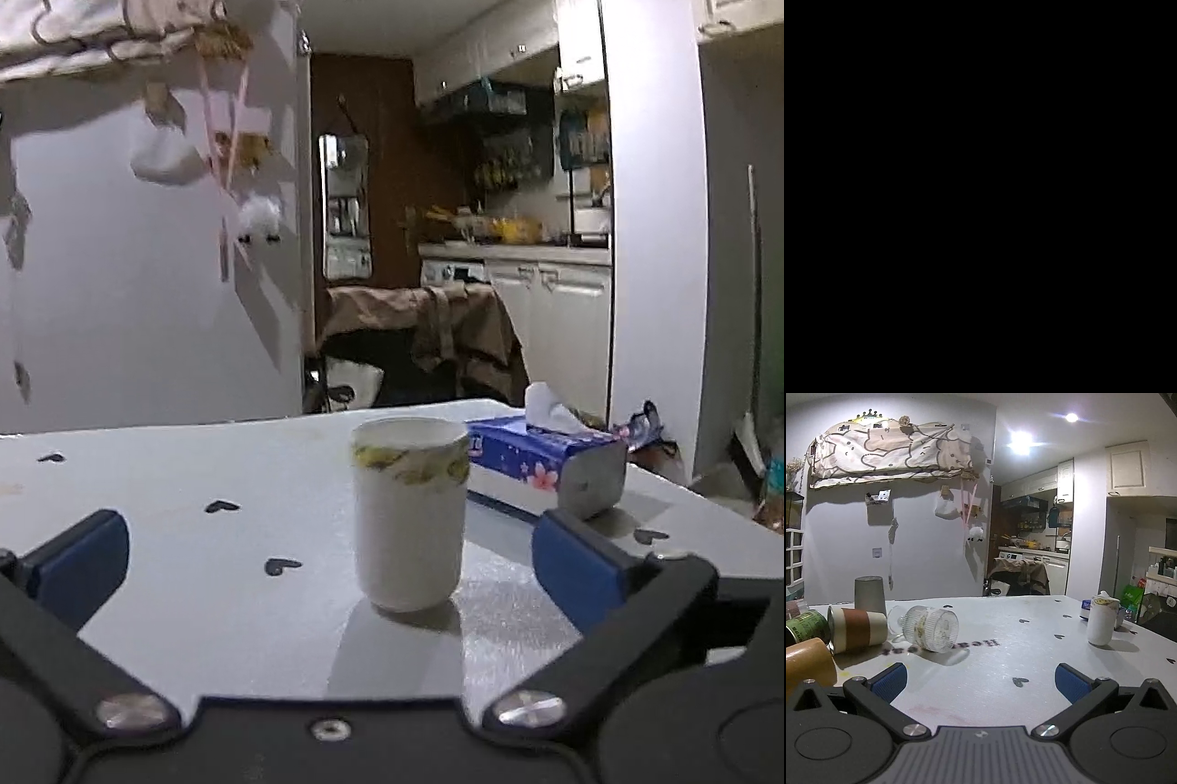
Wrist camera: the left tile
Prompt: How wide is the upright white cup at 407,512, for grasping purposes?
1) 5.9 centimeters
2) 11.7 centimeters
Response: 1) 5.9 centimeters

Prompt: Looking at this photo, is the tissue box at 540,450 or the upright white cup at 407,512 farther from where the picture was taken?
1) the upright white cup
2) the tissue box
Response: 2) the tissue box

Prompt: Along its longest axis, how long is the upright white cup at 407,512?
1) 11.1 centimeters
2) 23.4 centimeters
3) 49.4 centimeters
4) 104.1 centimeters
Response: 1) 11.1 centimeters

